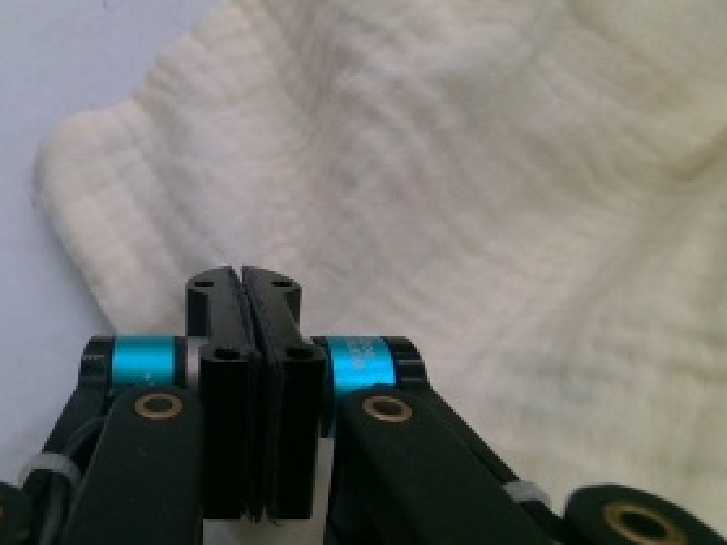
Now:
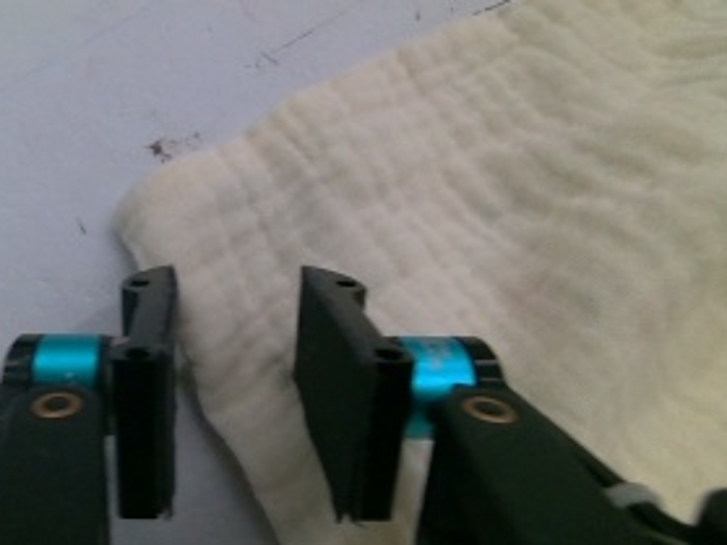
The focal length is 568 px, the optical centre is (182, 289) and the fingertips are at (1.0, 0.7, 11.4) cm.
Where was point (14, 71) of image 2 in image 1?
out of view
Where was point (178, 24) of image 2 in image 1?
[115, 35]
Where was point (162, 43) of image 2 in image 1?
[102, 51]
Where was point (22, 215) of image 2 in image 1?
out of view
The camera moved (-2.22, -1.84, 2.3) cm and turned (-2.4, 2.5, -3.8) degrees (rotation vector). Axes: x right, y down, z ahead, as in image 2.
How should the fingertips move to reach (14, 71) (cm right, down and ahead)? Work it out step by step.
Same point in image 1: out of view, so can't triangulate
Depth by eye ≈ 14.3 cm
Right of the camera = (x - centre x) * depth / focal length = (14 - 182) * 14.3 / 568 = -4.2 cm
Down from the camera = (y - centre y) * depth / focal length = (71 - 289) * 14.3 / 568 = -5.5 cm
From the fingertips = (right, down, depth) - fingertips = (-4.2, -5.5, 14.3) - (1.0, 0.7, 11.4) = (-5.2, -6.2, 2.9) cm
Between the fingers? no
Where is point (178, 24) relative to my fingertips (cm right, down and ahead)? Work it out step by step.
Same point in image 1: (115, 35)
Lens distortion: small
Without the rotation = (115, 35) rotated by (2.4, -2.5, 3.8) degrees = (106, 0)
Parallax in x = 106 - 178 = -72 px
Pixels from centre = 106 - 182 = -76 px
Depth = (focal length * move right - pixels from centre * move ahead) / parallax = (568 * (-2.22) - (-76) * 2.3) / (-72) = (-1260.96 - (-174.8)) / (-72) = -1086.16 / (-72) = 15.1 cm
Right of the camera = (x - centre x) * depth / focal length = (178 - 182) * 15.1 / 568 = -0.1 cm
Down from the camera = (y - centre y) * depth / focal length = (24 - 289) * 15.1 / 568 = -7.0 cm
From the fingertips = (right, down, depth) - fingertips = (-0.1, -7.0, 15.1) - (1.0, 0.7, 11.4) = (-1.1, -7.7, 3.7) cm
Between the fingers? no
